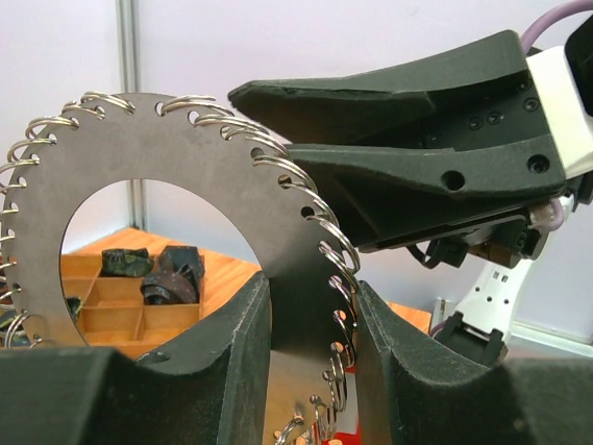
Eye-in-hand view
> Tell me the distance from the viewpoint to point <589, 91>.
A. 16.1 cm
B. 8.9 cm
A. 16.1 cm
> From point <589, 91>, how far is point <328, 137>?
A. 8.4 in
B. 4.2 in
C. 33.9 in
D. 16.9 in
B. 4.2 in
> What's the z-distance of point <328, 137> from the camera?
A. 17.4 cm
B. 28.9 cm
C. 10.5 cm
A. 17.4 cm
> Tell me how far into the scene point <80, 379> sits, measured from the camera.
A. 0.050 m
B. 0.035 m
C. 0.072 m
B. 0.035 m
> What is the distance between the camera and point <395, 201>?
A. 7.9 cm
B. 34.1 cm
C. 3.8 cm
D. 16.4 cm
D. 16.4 cm
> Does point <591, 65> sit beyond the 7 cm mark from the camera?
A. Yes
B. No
A. Yes
